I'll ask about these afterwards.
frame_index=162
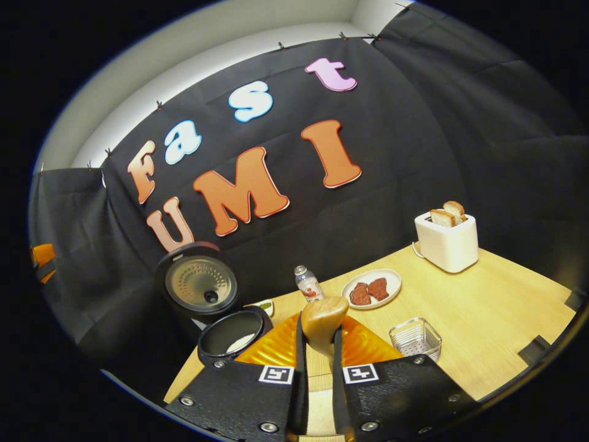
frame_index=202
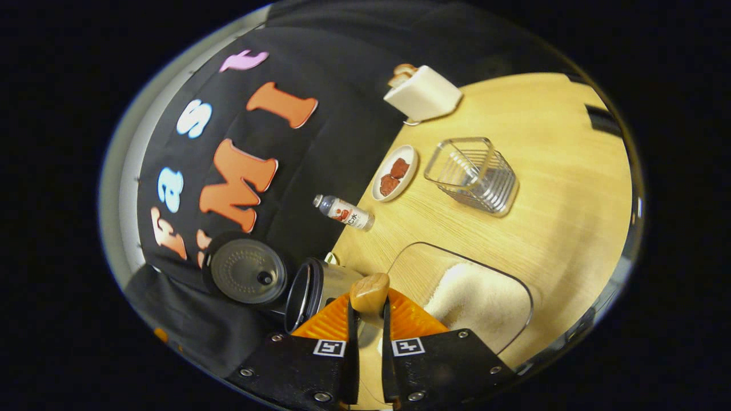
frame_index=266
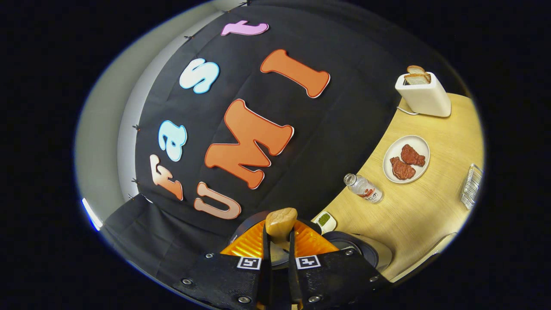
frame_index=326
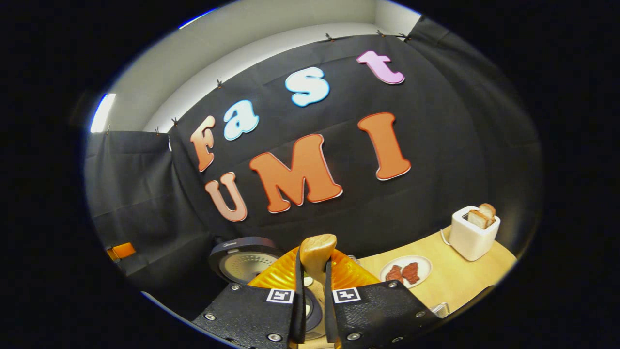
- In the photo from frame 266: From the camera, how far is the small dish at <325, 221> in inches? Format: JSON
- {"value_in": 23}
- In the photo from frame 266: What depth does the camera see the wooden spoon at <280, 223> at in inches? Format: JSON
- {"value_in": 4}
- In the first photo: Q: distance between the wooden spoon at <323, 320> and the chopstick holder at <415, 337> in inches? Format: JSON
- {"value_in": 13}
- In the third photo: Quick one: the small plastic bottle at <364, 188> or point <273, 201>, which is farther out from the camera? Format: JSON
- {"value": "point <273, 201>"}
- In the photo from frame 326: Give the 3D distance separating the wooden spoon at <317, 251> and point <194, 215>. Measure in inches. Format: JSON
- {"value_in": 45}
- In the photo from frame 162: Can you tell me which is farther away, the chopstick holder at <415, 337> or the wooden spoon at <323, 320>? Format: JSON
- {"value": "chopstick holder"}
